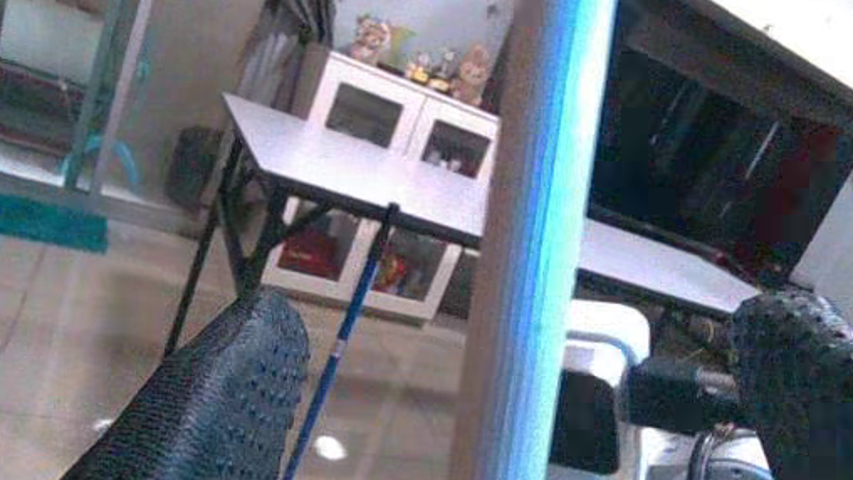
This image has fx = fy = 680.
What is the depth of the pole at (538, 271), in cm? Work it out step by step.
Actual size ≈ 1.2 cm
Edge pixels: (480, 262), (574, 277)
Size in the image = √((574 − 480)² + (277 − 262)²) = 95 px
Distance from the camera = focal length × actual size / size in the image = 680 × 1.2 / 95 = 8.6 cm
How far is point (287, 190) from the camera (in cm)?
103.4
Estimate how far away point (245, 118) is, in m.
1.295
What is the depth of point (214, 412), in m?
0.073
